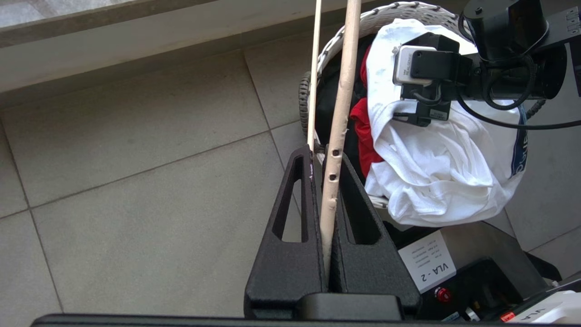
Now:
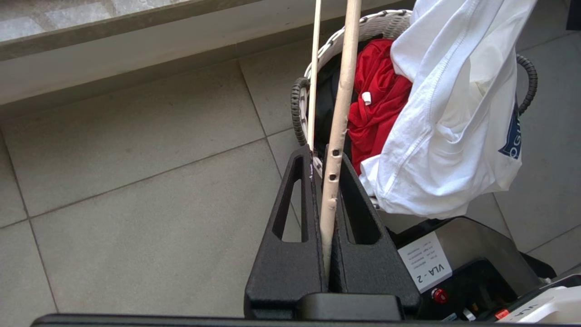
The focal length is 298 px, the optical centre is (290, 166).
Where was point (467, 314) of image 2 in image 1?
[469, 312]
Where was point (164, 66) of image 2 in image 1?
[167, 55]
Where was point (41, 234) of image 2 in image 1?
[43, 224]
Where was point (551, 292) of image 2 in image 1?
[558, 296]
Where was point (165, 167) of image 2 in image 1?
[167, 159]
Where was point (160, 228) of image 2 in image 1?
[162, 221]
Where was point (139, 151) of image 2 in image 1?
[140, 142]
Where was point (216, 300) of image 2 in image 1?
[218, 293]
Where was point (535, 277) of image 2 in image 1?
[539, 277]
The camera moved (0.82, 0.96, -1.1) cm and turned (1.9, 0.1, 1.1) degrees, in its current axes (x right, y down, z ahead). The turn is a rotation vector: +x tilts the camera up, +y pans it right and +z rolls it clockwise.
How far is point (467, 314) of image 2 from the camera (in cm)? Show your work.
Same point in image 1: (469, 312)
Lens distortion: small
Without the rotation = (469, 312) rotated by (-1.9, -0.1, -1.1) degrees = (474, 321)
Parallax in x = 474 - 467 = 7 px, too small to triangulate
Estimated depth ~ 58.5 cm
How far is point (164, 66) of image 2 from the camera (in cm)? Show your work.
Same point in image 1: (167, 55)
Lens distortion: small
Without the rotation = (167, 55) rotated by (-1.9, -0.1, -1.1) degrees = (166, 68)
Parallax in x = 166 - 164 = 2 px, too small to triangulate
Estimated depth ~ 72.6 cm
